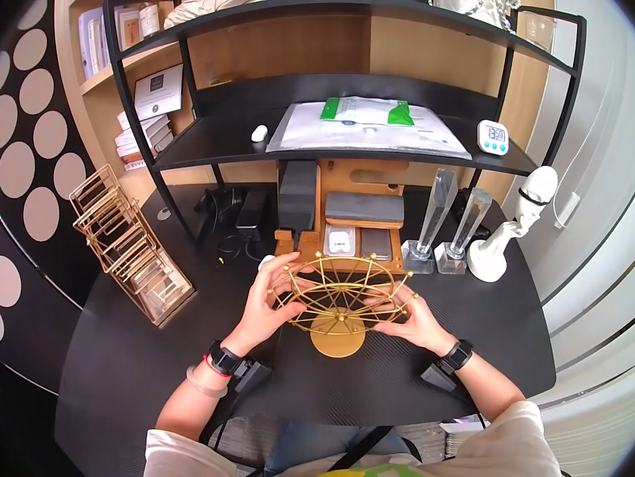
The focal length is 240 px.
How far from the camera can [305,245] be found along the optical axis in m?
0.52

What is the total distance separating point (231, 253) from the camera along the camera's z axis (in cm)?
52.2

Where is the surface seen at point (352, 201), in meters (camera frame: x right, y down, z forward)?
(0.070, -0.074, 0.489)

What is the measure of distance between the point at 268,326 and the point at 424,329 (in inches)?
8.84

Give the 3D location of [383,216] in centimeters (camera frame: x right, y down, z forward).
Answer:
(13.3, -4.4, 47.6)

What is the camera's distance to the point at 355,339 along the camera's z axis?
391 millimetres

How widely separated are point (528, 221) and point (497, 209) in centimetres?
32.6

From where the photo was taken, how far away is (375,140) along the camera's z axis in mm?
342

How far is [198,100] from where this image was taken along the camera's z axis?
1.647 ft

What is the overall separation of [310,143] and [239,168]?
485 mm

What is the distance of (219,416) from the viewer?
30.0 cm

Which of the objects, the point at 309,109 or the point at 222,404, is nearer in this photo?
the point at 222,404

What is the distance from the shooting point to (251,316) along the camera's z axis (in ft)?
1.00

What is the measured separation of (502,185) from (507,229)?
0.43 m

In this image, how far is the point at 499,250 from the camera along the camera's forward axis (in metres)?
0.43

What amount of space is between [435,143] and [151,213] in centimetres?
78.2

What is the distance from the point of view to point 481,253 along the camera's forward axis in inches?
18.04

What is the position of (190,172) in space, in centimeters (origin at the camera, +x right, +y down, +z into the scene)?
(-42.6, -21.8, 71.5)

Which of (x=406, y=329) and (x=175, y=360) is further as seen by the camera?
(x=175, y=360)

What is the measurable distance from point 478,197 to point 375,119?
236mm
